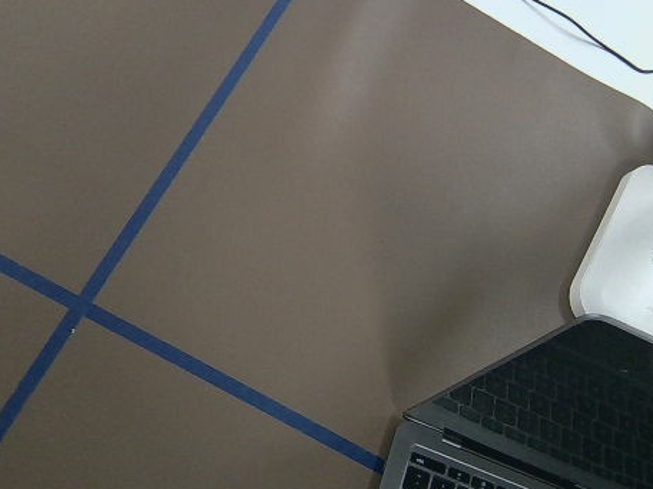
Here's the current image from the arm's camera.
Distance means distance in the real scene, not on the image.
The distance separating point (510, 473) and point (499, 458) is roughly 0.014 m.
The actual distance between point (401, 129) and point (42, 15) is close to 0.290 m.
In this photo, of point (42, 15) and point (562, 419), the more distant one is point (42, 15).
